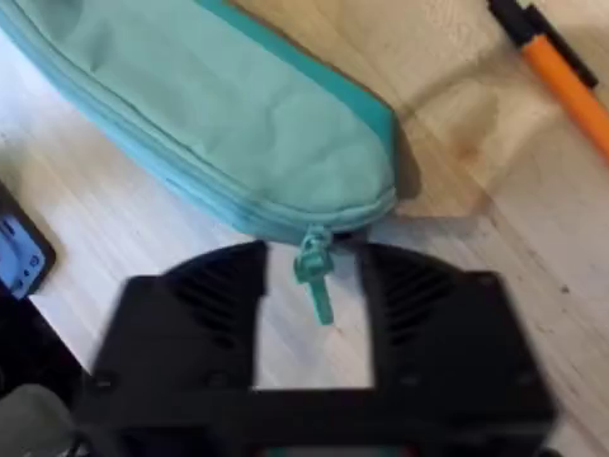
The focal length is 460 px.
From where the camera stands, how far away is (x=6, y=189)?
388 millimetres

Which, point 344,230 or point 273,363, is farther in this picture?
point 273,363

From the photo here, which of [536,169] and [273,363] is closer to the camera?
[536,169]

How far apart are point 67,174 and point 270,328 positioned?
194mm

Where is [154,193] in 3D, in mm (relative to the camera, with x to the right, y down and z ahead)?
(-103, -24, 320)

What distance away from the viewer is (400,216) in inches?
9.83

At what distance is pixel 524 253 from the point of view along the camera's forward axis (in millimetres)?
228

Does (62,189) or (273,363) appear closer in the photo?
(273,363)

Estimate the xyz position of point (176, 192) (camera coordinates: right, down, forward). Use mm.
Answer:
(-53, -15, 194)

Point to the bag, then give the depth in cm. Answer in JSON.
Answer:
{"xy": [215, 114], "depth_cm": 19.5}

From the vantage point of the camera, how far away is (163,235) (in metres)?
0.328

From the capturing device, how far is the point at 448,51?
8.55 inches

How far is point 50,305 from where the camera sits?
0.409 meters

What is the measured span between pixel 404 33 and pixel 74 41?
149 mm

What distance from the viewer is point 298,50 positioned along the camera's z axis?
9.74 inches

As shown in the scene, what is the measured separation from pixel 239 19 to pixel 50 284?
0.298m

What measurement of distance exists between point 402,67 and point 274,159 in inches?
3.45

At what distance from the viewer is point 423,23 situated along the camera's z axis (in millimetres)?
218
